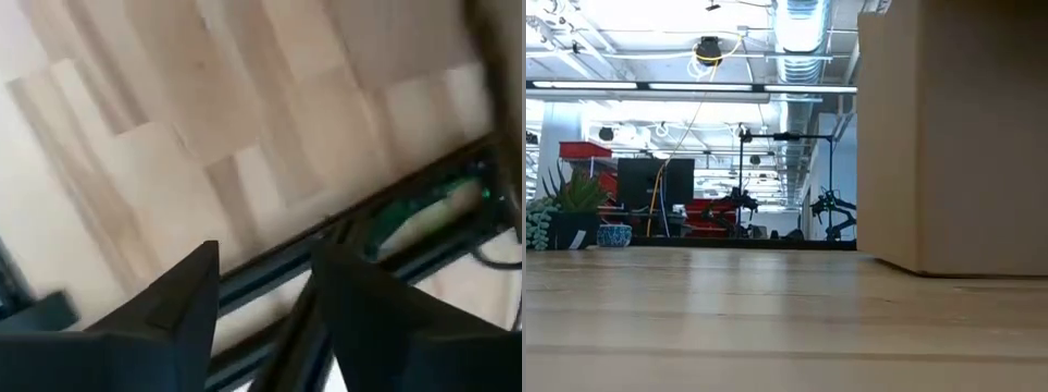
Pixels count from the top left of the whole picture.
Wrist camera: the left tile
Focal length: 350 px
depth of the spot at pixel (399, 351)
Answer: about 6.3 cm
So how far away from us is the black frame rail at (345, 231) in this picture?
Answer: about 26.1 cm
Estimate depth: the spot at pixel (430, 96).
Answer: about 29.5 cm
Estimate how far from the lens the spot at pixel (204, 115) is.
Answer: about 24.6 cm
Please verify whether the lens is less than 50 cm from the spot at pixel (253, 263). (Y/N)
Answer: Y
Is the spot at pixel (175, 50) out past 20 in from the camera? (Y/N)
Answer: N
